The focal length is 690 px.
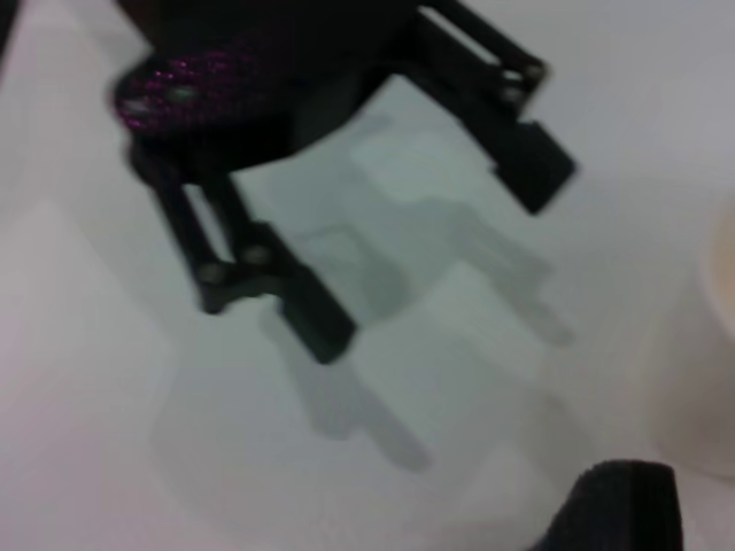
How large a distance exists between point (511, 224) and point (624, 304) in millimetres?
54

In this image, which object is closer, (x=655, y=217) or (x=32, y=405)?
(x=32, y=405)

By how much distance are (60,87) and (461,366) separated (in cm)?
22.2

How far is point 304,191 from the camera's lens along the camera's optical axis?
0.29m

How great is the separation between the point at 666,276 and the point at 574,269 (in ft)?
0.12

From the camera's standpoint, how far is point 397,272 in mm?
275

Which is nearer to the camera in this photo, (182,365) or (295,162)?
(182,365)

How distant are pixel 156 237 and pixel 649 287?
196 mm

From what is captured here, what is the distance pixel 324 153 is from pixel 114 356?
12.1 centimetres

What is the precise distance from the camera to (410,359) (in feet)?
0.84

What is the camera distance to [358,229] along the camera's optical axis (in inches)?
11.22

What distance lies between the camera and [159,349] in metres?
0.26

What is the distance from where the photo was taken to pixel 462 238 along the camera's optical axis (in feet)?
0.93

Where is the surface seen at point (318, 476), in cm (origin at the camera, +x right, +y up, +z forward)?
(-1.9, -6.7, 23.3)

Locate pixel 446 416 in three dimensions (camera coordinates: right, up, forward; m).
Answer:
(0.025, -0.049, 0.246)

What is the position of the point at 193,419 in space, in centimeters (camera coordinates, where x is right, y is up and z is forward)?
(-6.3, -4.9, 24.2)

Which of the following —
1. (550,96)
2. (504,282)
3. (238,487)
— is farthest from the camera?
(550,96)

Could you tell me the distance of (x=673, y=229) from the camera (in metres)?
0.29

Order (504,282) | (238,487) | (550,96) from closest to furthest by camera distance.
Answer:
(238,487) → (504,282) → (550,96)

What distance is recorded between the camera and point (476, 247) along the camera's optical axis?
0.924 feet

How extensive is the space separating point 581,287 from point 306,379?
11.3cm

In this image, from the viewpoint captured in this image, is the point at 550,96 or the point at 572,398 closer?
the point at 572,398

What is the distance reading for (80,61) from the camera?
329 mm
